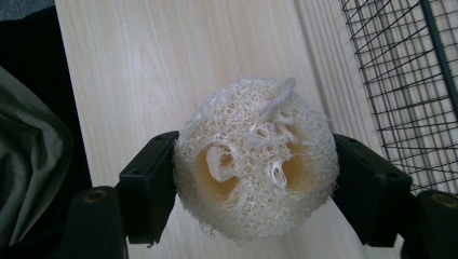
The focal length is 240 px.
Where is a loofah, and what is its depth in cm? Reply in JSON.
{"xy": [256, 165], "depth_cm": 7.2}
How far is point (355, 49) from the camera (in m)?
0.198
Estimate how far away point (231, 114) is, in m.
0.071
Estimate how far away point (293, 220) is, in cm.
7.5
